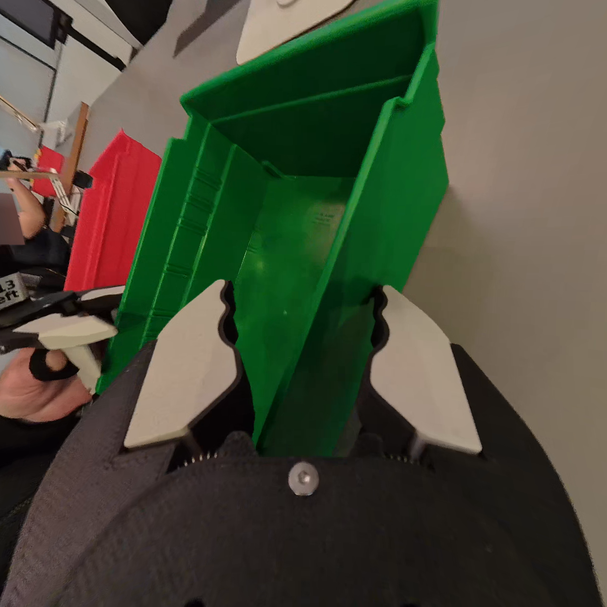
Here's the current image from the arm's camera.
1. How far away does pixel (558, 253) sit from the point where this was shot? A rough figure will do. Don't use digits.
Thirteen centimetres
2. Between pixel (407, 371) and the red bin at (108, 213), what's the distance? A rough figure will do. Don't use digits.
Forty-two centimetres
3. Estimate, in the real 3D scene, the distance from pixel (250, 108) to pixel (477, 410). A rough figure will do. Don't use digits.
Twenty-one centimetres
4. Tell me how far into the scene pixel (407, 371) sits, measured from the camera. A rough figure will do. Don't use digits.
Eight centimetres
5. How far is the red bin at (108, 213) from me, looking through this camera? A rough figure will do. Don't use digits.
Thirty-four centimetres
6. Measure how far pixel (249, 314) and pixel (558, 253) are from each other. A rough figure will do. Don't use digits.
Twenty-four centimetres
